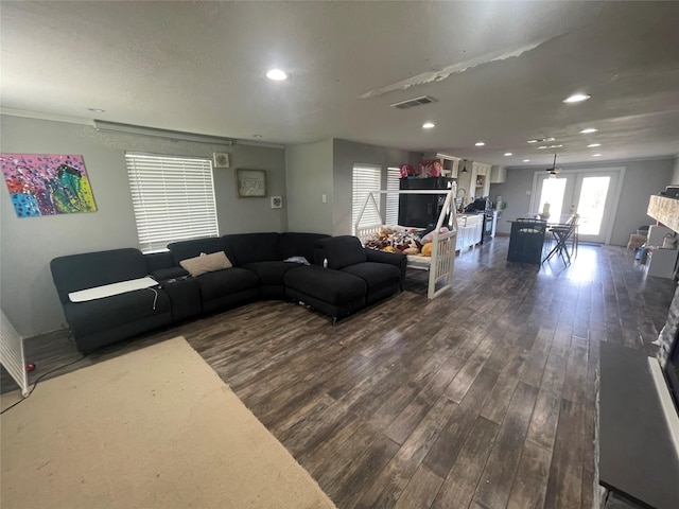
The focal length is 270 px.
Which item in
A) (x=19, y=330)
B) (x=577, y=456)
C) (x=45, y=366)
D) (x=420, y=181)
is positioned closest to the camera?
(x=577, y=456)

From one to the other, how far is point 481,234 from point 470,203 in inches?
38.7

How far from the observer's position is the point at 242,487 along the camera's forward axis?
4.61 feet

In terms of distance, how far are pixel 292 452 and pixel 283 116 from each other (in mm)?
3013

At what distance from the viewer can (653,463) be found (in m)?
1.05

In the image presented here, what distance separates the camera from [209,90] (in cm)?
215

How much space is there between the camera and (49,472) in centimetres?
150

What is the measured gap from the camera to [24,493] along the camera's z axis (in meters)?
1.39

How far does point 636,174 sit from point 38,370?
12087mm

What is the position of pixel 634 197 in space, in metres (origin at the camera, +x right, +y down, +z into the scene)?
(8.04, -1.54, 7.22)

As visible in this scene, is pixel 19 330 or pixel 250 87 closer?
pixel 250 87

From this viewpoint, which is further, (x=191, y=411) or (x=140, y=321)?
(x=140, y=321)

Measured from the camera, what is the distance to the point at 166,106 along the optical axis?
2539 mm

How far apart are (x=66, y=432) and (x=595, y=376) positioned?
3960mm

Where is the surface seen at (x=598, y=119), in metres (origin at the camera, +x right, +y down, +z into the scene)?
(2.92, -1.52, 2.99)

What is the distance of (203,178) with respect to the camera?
406 cm

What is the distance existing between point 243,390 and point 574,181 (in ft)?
34.6

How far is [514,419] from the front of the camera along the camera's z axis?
181cm

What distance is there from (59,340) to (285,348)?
95.7 inches

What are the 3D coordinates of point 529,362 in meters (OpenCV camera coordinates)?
(1.73, 0.98, 2.41)

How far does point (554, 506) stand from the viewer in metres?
1.31

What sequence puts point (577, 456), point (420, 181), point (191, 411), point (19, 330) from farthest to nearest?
point (420, 181) > point (19, 330) > point (191, 411) > point (577, 456)

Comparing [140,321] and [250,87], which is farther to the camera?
[140,321]
